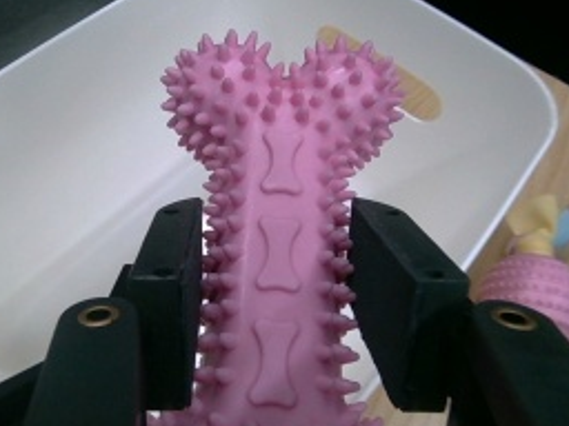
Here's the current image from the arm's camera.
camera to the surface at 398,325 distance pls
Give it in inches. Depth: 3.2 in.
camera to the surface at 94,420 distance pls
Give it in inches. Depth: 1.9 in.
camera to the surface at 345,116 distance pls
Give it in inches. Depth: 3.8 in.
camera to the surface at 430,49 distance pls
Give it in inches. Depth: 9.6 in.
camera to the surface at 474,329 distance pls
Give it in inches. Depth: 2.8 in.
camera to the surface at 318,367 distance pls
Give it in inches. Depth: 3.2 in.
